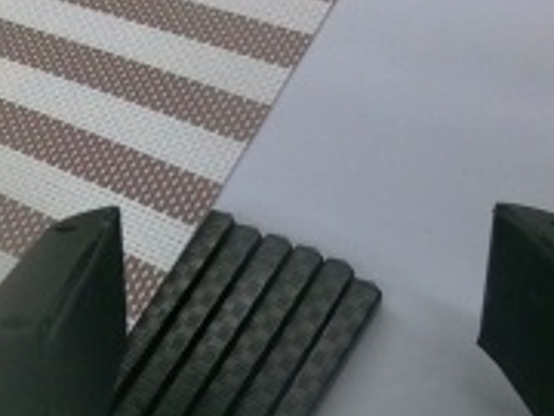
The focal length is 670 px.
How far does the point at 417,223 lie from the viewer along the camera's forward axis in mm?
134

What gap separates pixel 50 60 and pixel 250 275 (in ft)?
0.279

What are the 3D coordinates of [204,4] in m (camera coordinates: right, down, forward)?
(-0.019, -0.053, 0.173)

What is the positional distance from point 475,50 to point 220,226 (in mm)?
72

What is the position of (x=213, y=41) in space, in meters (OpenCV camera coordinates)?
(-0.016, -0.041, 0.166)

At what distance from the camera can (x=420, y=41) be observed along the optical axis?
157 mm

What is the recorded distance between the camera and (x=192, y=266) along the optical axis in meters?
0.130

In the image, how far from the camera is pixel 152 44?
6.61 inches

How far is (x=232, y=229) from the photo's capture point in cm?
13.4

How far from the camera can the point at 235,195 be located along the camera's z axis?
0.468 ft

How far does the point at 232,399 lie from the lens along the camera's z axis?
0.117m

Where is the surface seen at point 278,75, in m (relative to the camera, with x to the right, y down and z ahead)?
(0.000, -0.031, 0.158)

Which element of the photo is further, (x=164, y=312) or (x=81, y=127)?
(x=81, y=127)

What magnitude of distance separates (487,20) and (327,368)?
0.092 metres

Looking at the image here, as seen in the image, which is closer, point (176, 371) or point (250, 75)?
point (176, 371)

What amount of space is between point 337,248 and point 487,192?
0.106ft

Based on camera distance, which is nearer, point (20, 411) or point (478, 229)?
point (20, 411)

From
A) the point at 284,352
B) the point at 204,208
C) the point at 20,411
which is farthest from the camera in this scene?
the point at 204,208

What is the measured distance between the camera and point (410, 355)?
0.121 metres

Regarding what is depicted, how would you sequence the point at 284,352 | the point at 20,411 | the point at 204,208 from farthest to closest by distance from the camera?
the point at 204,208 > the point at 284,352 > the point at 20,411

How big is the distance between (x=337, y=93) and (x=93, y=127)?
57 millimetres

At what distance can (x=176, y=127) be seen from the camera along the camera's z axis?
15.4 cm

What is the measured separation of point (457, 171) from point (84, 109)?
0.088m
